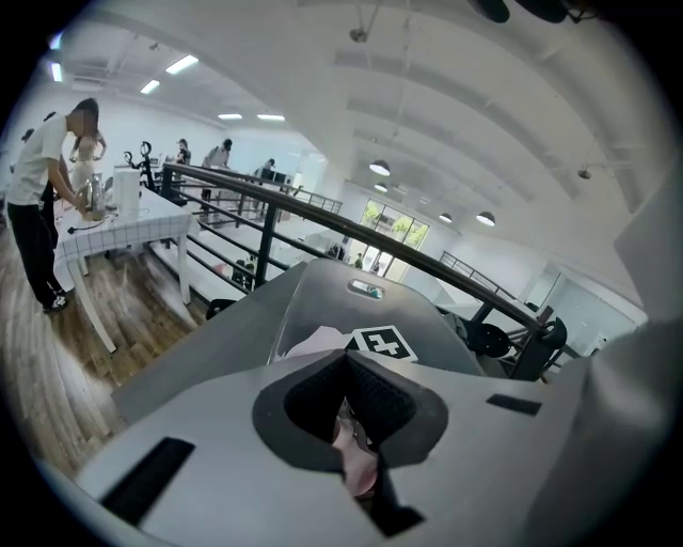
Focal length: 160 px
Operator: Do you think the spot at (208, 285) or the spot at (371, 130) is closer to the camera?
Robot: The spot at (208, 285).
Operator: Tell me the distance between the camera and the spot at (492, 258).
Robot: 4.23 metres.
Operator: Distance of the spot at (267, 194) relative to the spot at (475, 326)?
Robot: 1.34 metres.
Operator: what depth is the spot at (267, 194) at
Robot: 0.81 metres.
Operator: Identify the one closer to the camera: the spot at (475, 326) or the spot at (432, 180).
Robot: The spot at (475, 326).
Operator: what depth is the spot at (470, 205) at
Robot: 4.99 metres.
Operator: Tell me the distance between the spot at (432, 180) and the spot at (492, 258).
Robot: 3.43 metres.
